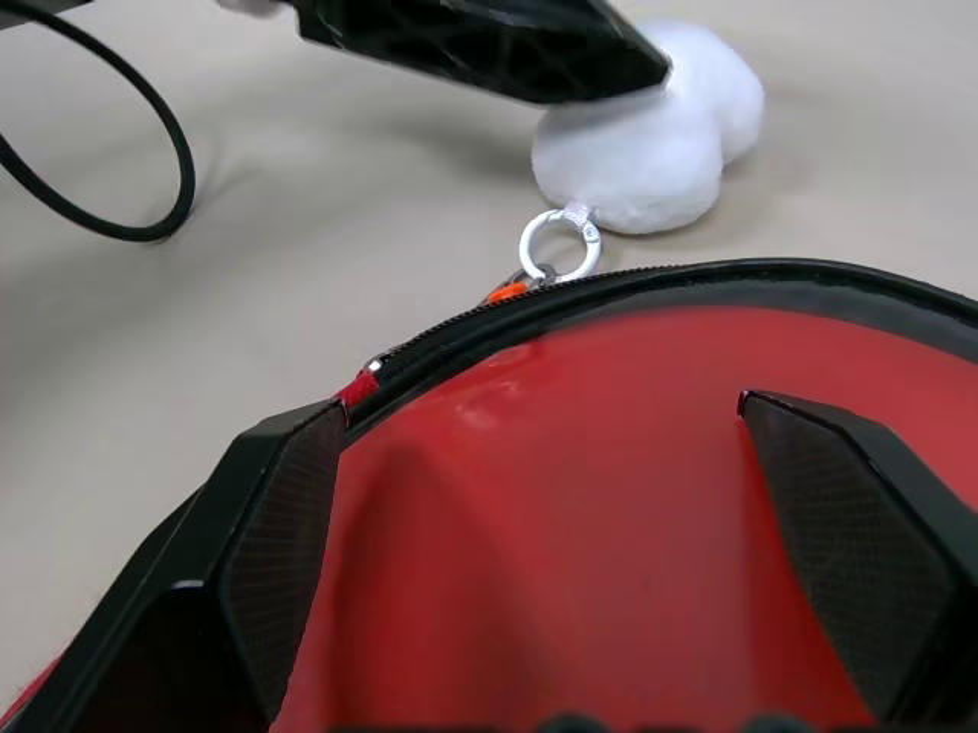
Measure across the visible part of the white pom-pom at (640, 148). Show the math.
True size ≈ 5.9 cm
Opposite edges: (582, 202), (739, 59)
Size in the image = √((739 − 582)² + (202 − 59)²) = 212 px
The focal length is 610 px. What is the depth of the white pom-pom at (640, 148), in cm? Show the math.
Distance = focal length × true size / size in the image = 610 × 5.9 / 212 = 17.0 cm
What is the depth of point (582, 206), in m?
0.175
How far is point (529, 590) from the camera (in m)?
0.095
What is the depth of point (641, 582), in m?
0.094
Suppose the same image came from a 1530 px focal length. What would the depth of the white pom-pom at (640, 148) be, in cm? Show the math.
Distance = focal length × true size / size in the image = 1530 × 5.9 / 212 = 42.6 cm
